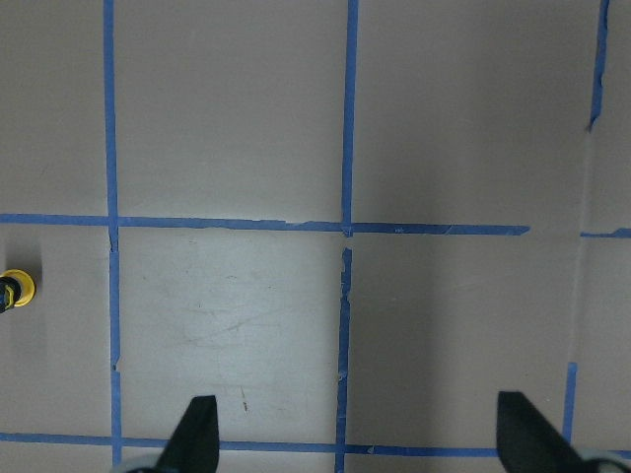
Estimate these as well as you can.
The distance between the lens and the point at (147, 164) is 47 centimetres.
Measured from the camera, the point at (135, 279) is 48 centimetres away.
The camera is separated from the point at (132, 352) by 49 centimetres.
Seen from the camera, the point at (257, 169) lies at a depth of 46 centimetres.
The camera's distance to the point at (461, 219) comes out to 47 centimetres.
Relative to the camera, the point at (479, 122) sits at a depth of 46 centimetres.
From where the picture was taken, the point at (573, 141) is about 46 centimetres away.
